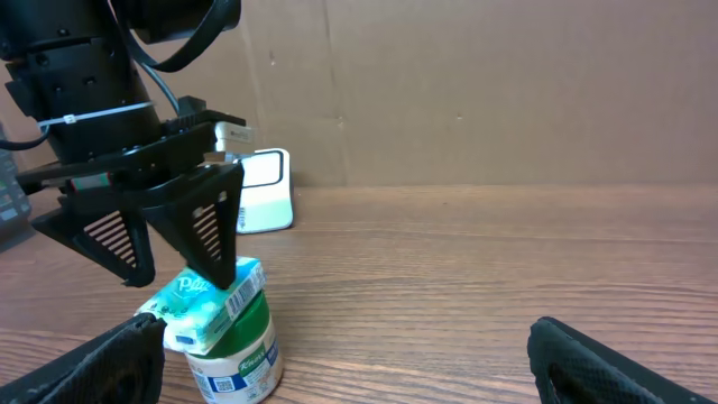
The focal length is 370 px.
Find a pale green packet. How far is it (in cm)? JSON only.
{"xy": [198, 308], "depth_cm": 22.2}
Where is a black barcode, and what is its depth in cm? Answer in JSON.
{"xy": [203, 383], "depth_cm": 25.5}
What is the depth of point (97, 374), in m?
0.071
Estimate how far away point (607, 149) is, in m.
0.546
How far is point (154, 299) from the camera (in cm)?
22.7
